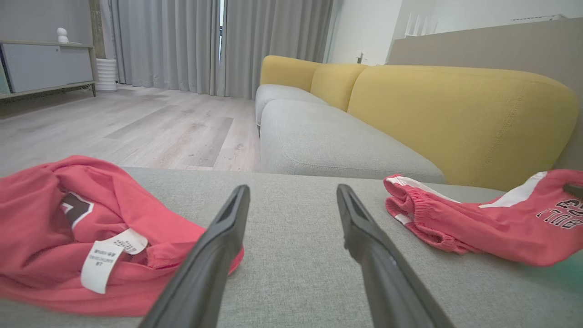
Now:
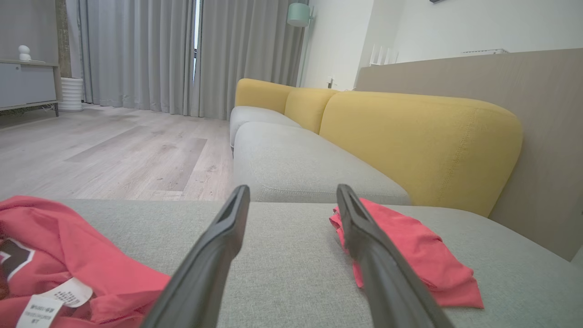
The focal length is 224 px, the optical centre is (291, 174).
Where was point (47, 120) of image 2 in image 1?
[85, 100]
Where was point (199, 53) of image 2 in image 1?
[224, 30]
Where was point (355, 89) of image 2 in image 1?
[387, 63]
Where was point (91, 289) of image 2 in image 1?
[146, 239]
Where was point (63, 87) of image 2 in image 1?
[99, 68]
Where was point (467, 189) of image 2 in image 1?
[510, 169]
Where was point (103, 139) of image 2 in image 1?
[137, 117]
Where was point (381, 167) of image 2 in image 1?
[414, 145]
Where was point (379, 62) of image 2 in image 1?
[415, 33]
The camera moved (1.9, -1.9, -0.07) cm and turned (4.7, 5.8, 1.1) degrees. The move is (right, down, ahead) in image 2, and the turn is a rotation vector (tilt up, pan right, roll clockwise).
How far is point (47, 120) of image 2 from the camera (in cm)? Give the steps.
Match in image 1: (85, 100)
Lens distortion: too large to triangulate
Depth ≈ 189.8 cm
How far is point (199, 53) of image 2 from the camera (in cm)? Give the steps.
Match in image 1: (224, 30)
Lens distortion: small
With the camera's turn undone = (224, 30) rotated by (-4.7, -5.8, -1.1) degrees = (200, 52)
Parallax in x = 200 - 199 = 1 px, too small to triangulate
Depth ≈ 309.2 cm
